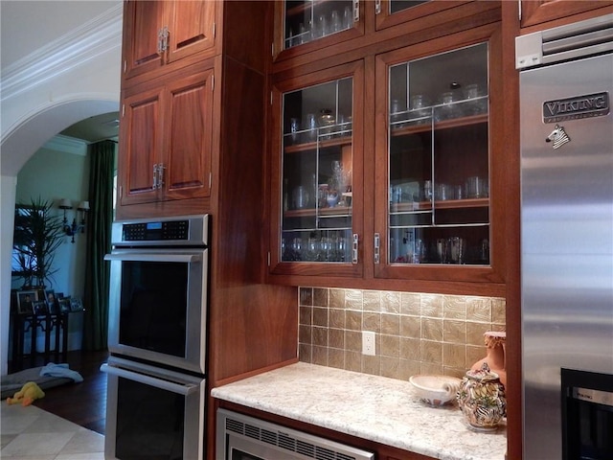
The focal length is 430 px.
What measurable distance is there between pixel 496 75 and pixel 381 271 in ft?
2.65

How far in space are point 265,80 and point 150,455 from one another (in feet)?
5.94

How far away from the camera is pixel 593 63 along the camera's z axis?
3.38 ft

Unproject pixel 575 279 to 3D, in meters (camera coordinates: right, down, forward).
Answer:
(0.63, 0.12, 1.01)

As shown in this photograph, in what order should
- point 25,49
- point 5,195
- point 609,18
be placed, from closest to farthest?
point 609,18
point 25,49
point 5,195

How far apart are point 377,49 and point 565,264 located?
3.74 feet

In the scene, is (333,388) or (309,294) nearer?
(333,388)

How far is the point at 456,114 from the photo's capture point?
1.61 meters

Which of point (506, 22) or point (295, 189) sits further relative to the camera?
point (295, 189)

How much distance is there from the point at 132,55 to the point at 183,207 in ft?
3.05

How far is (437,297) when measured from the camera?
1.84 meters

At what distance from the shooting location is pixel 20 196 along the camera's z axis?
582cm

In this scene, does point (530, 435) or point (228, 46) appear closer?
point (530, 435)

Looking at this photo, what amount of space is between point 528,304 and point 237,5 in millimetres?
1711

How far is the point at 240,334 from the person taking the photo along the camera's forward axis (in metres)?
1.89

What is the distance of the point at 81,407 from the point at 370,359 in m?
3.18

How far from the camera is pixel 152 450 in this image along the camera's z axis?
1941 mm

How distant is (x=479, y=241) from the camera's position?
1512 millimetres

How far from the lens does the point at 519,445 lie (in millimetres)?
1112

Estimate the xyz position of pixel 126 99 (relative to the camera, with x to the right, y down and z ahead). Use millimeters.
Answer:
(-935, -680, 2244)

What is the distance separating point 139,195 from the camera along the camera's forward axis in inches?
84.4

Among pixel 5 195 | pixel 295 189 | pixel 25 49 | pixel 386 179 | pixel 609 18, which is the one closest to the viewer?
pixel 609 18

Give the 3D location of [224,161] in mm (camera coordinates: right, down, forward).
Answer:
(-350, -293, 1843)
